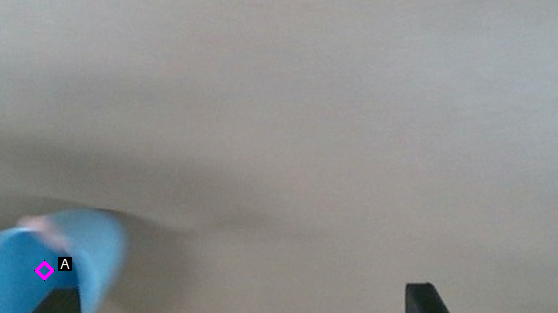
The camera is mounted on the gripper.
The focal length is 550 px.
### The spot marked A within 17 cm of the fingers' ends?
no

